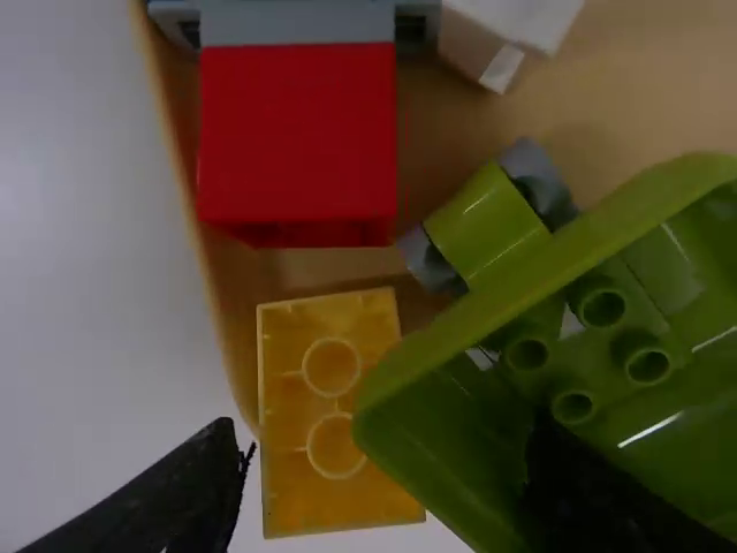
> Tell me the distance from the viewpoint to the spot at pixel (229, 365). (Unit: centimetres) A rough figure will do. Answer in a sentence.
The depth of the spot at pixel (229, 365) is 10 cm.
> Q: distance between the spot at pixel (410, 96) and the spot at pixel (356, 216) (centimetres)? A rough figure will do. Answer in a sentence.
The distance from the spot at pixel (410, 96) to the spot at pixel (356, 216) is 4 cm.
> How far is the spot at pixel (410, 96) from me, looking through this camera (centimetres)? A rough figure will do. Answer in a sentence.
Looking through the camera, the spot at pixel (410, 96) is about 10 cm away.
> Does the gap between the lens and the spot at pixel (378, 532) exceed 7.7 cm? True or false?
true
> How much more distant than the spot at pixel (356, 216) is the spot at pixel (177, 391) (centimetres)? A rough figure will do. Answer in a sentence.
Measured from the camera, the spot at pixel (177, 391) sits behind the spot at pixel (356, 216) by 5 cm.
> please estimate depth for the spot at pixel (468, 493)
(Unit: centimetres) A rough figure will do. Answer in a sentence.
The photo places the spot at pixel (468, 493) at a depth of 7 cm.
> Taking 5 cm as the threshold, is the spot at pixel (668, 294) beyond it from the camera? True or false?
true
